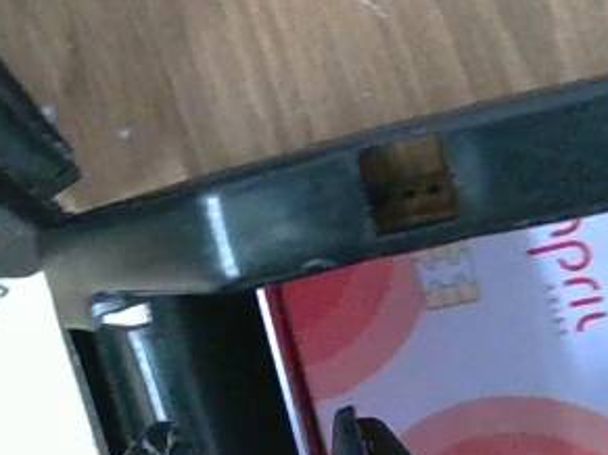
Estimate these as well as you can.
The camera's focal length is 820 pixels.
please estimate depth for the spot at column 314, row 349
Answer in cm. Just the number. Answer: 13.9
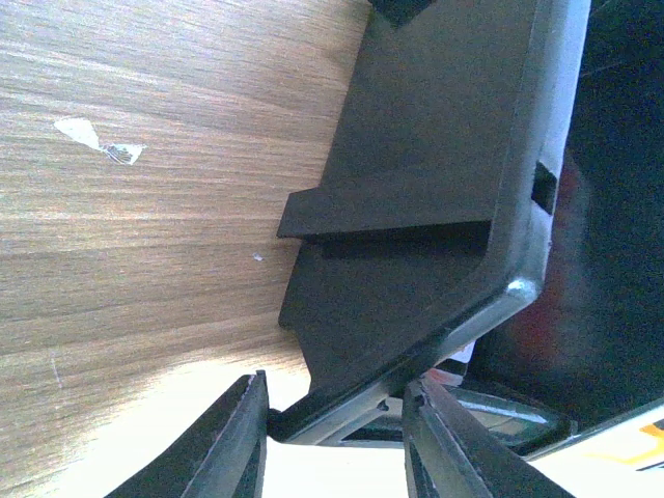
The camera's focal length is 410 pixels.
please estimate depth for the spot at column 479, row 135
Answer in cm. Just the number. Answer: 8.4
